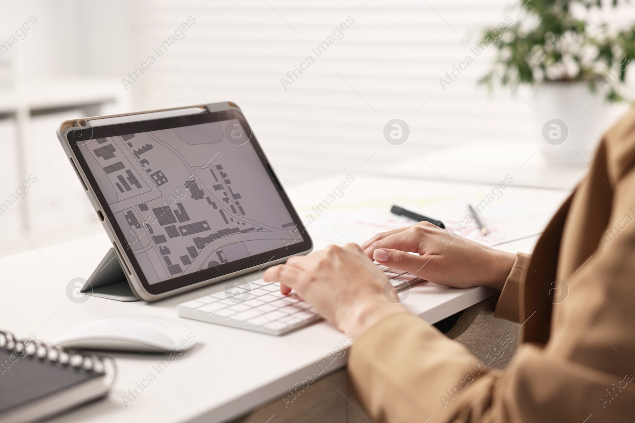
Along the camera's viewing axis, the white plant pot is 1.722 meters out.
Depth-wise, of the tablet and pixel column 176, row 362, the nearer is pixel column 176, row 362.
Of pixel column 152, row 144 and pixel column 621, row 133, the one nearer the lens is pixel column 621, row 133.
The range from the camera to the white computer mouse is 0.766 meters.
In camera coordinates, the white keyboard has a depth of 0.849 meters.
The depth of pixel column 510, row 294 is 0.934 meters.
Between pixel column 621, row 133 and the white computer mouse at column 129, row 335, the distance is 0.408 meters.
